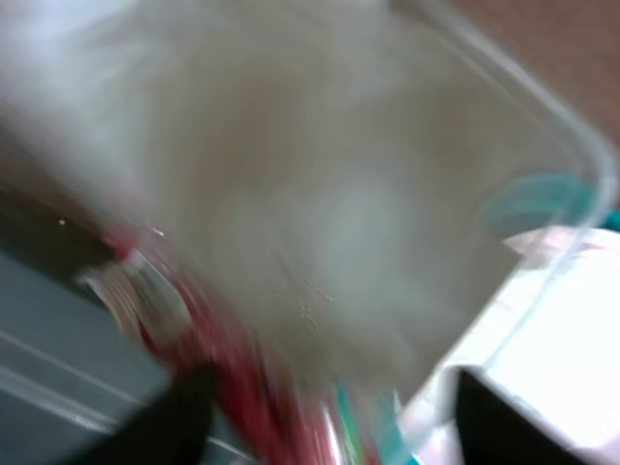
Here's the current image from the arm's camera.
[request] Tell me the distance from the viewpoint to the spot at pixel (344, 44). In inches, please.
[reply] about 8.4 inches
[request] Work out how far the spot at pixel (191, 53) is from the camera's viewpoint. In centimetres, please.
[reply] about 21.3 centimetres
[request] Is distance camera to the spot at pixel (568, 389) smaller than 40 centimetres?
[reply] yes
